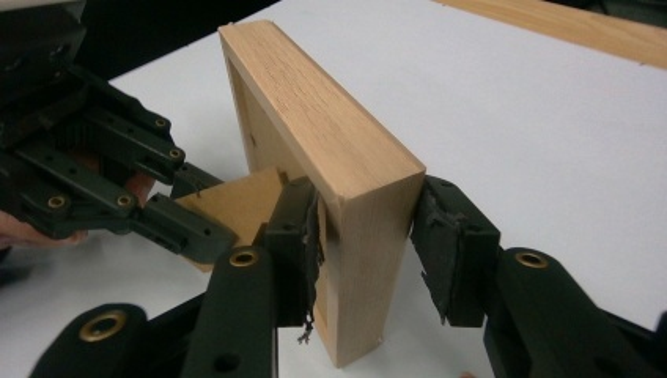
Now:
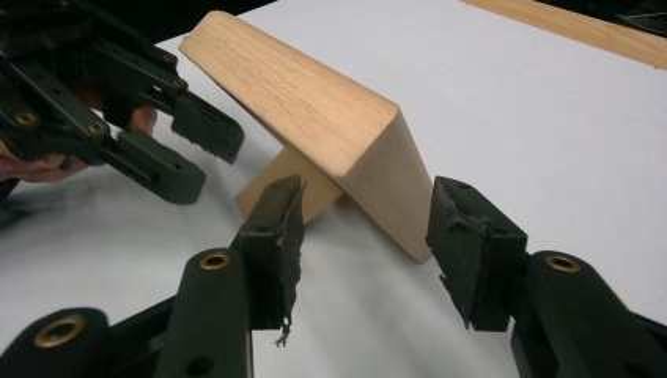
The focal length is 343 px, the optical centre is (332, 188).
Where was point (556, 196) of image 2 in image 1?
[537, 221]
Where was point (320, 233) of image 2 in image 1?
hidden
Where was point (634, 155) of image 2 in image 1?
[621, 167]
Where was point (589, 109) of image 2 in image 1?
[571, 117]
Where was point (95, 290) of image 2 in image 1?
hidden
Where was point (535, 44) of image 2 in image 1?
[514, 46]
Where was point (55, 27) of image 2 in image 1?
moved
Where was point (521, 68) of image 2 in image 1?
[499, 74]
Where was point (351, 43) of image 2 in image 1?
[323, 58]
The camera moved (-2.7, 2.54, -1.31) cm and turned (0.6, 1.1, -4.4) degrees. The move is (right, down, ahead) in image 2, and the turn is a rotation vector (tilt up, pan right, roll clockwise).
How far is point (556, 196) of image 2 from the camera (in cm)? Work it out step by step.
Same point in image 1: (537, 221)
Lens distortion: small
Corrected for the turn = (537, 221) rotated by (-0.6, -1.1, 4.4) degrees = (525, 239)
Disparity in y = 239 - 196 = 43 px
Pixels from centre = 239 - 188 = 51 px
Depth = (focal length × move down - pixels from centre × move ahead) / disparity = (343 × 2.54 - 51 × (-1.31)) / 43 = (871.22 - (-66.81)) / 43 = 938.03 / 43 = 21.8 cm
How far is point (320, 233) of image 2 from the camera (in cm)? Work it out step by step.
Same point in image 1: hidden, so can't triangulate
Depth by eye ≈ 21.6 cm
